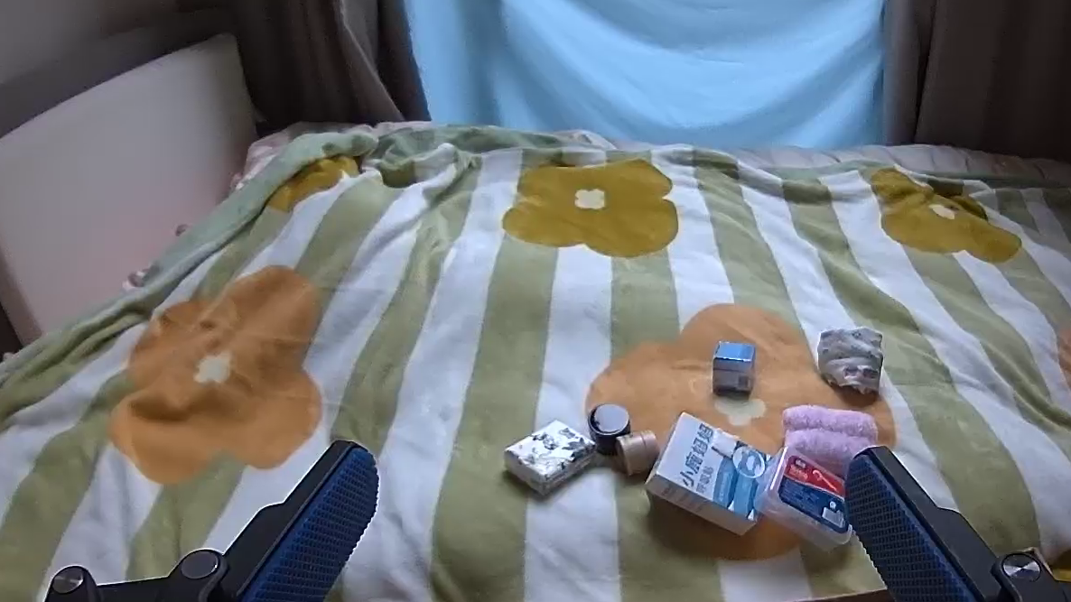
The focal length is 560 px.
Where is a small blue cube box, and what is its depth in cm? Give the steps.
Location: (735, 366)
Edge pixels: (732, 398), (735, 342)
Size in pixels = √((735 − 732)² + (398 − 342)²) = 56 px
Real size ≈ 5.3 cm
Depth = focal length × real size ÷ size in pixels = 560 × 5.3 ÷ 56 = 53.0 cm
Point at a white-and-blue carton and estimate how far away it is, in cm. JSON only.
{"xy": [703, 474], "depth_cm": 38.7}
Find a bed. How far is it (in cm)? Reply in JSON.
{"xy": [433, 298], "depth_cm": 60.0}
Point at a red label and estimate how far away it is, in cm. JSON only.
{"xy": [805, 497], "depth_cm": 36.5}
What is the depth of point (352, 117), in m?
1.05
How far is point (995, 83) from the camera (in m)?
0.92
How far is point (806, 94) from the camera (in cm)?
114.8
